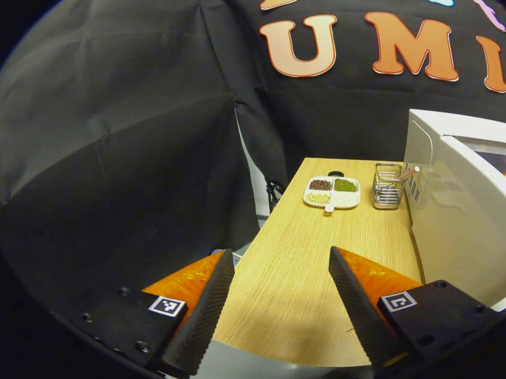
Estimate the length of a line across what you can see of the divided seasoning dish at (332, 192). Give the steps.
True size ≈ 15.7 cm
Edges: (303, 194), (360, 194)
Size in pixels = 360 − 303 = 57 px
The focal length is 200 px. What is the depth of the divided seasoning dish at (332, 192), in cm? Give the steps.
Distance = focal length × true size ÷ size in pixels = 200 × 15.7 ÷ 57 = 55.1 cm
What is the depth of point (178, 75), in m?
0.58
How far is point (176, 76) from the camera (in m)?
0.57
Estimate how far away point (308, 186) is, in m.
0.57
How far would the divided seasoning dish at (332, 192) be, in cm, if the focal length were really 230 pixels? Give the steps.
Distance = focal length × true size ÷ size in pixels = 230 × 15.7 ÷ 57 = 63.4 cm
